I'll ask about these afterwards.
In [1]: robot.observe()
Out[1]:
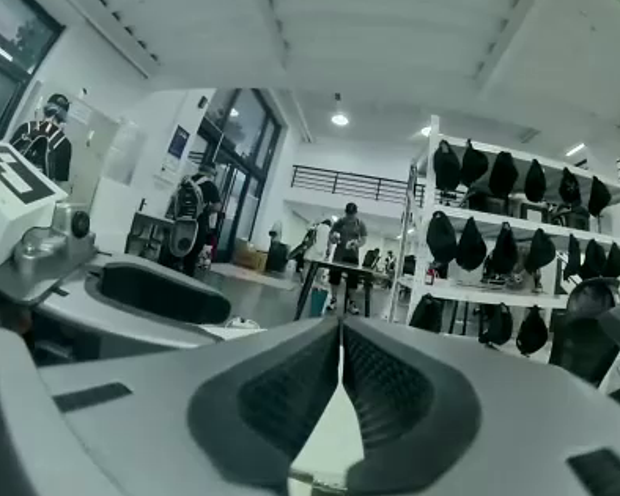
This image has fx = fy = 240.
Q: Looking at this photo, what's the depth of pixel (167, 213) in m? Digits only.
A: 3.54
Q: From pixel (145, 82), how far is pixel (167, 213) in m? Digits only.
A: 1.95
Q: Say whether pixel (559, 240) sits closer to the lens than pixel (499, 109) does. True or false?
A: true
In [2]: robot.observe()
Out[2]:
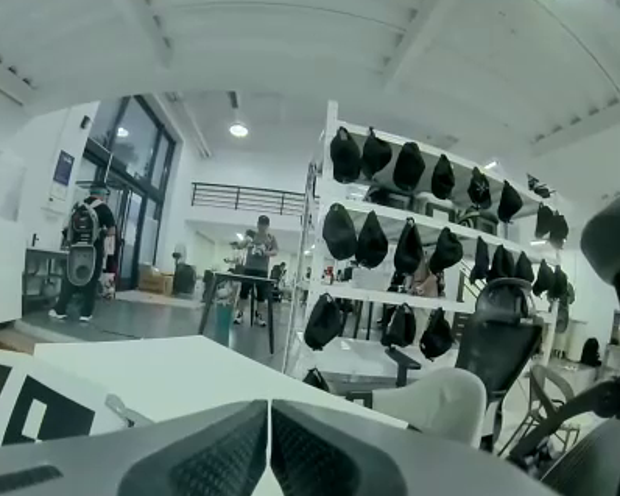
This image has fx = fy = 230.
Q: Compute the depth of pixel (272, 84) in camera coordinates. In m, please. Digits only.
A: 1.93
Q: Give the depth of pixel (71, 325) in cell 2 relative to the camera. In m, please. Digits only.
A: 1.63
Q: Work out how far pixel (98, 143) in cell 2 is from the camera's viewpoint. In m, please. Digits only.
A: 3.08
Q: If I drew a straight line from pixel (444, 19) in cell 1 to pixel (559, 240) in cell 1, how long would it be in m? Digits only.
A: 1.80
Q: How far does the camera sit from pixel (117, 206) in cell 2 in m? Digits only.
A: 3.88
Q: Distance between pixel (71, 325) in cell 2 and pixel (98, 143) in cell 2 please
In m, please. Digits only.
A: 3.35
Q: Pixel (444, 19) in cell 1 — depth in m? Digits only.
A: 1.08
